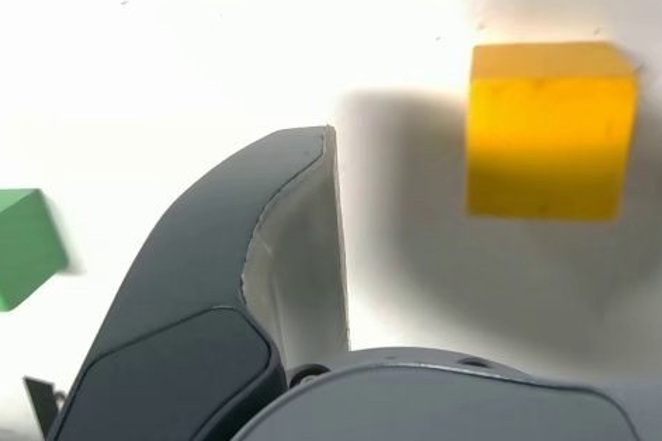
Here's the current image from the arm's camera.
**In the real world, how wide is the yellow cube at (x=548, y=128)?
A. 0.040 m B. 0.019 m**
A

